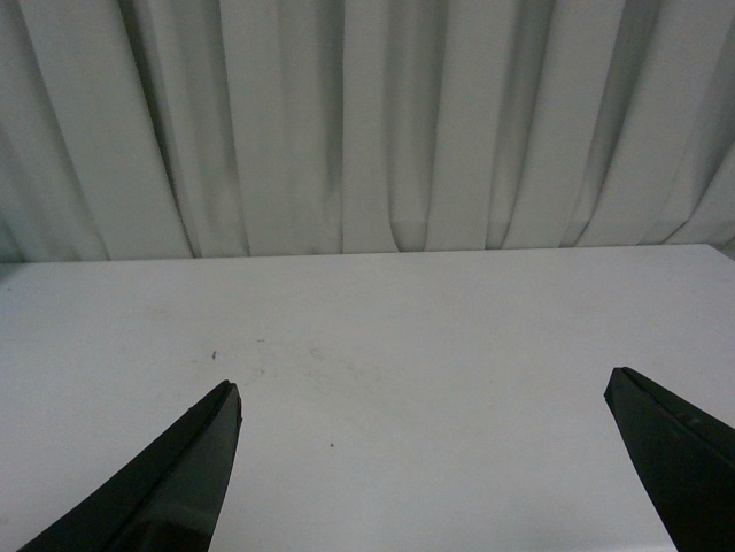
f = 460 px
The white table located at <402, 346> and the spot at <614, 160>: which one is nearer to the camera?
Measured from the camera, the closer of the white table located at <402, 346> and the spot at <614, 160> is the white table located at <402, 346>.
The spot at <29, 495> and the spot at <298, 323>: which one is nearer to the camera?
Measured from the camera, the closer of the spot at <29, 495> and the spot at <298, 323> is the spot at <29, 495>.
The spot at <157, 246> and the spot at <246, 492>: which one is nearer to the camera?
Measured from the camera, the closer of the spot at <157, 246> and the spot at <246, 492> is the spot at <246, 492>.
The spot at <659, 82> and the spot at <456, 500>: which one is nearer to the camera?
Measured from the camera, the closer of the spot at <659, 82> and the spot at <456, 500> is the spot at <456, 500>.
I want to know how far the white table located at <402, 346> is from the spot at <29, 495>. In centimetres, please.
The distance from the white table located at <402, 346> to the spot at <29, 495> is 36.5 cm.
